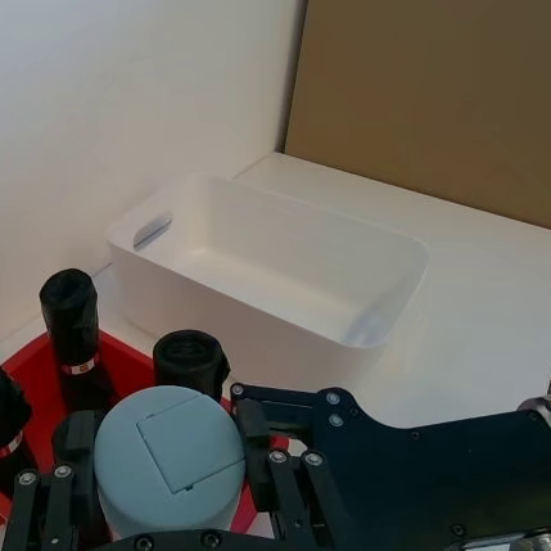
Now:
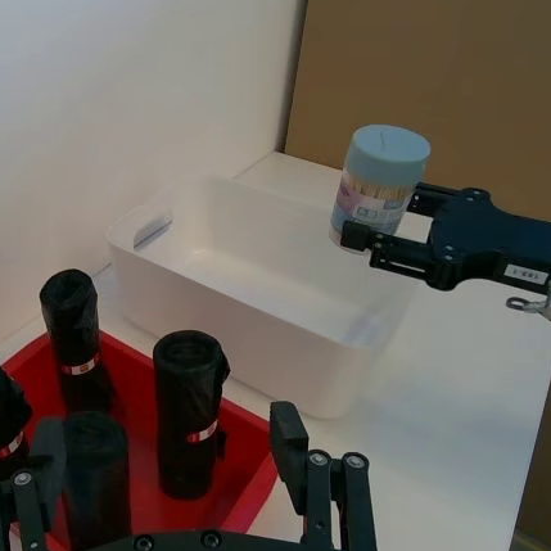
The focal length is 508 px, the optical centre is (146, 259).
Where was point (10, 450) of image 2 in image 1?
[10, 449]
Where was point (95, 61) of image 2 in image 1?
[95, 60]
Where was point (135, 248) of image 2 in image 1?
[135, 248]
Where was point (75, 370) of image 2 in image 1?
[74, 370]
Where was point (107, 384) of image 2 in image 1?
[106, 384]
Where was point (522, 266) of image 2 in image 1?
moved
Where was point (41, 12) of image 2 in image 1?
[41, 11]
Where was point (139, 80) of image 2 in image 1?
[138, 79]
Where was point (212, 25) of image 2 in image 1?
[211, 24]
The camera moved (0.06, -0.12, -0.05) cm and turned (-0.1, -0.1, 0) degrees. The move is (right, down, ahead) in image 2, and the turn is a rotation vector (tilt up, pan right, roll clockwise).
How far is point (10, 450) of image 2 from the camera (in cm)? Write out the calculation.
In image 1: (10, 449)
Lens distortion: small
Corrected for the turn = (10, 449) rotated by (0.1, 0.1, 0) degrees = (11, 448)
Shift in y = 448 - 450 = -2 px, too small to triangulate
Estimated depth ≈ 36.8 cm
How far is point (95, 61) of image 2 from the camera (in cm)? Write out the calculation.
In image 1: (95, 60)
Lens distortion: small
Corrected for the turn = (95, 60) rotated by (0.1, 0.1, 0) degrees = (96, 59)
Shift in y = 59 - 61 = -2 px, too small to triangulate
Estimated depth ≈ 53.6 cm
